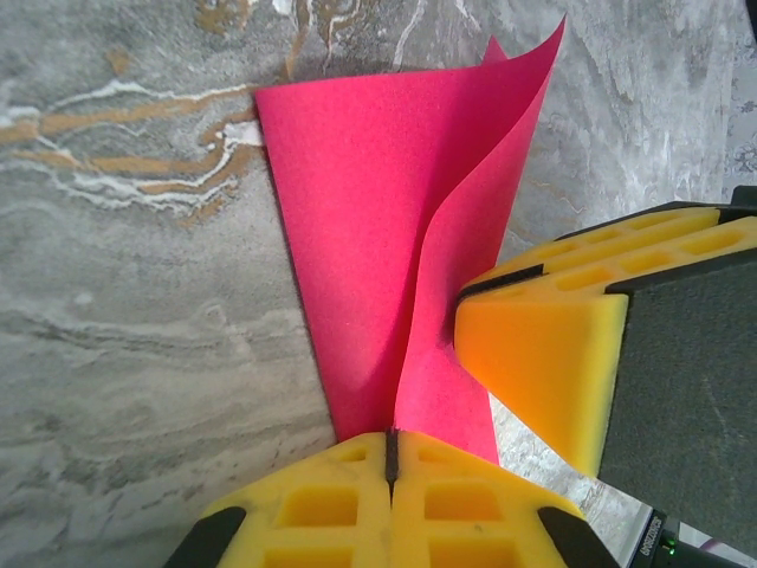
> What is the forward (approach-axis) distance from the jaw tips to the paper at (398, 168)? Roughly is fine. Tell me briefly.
2 cm forward.
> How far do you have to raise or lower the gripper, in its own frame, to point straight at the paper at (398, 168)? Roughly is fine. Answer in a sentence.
Move the gripper 5 cm up.
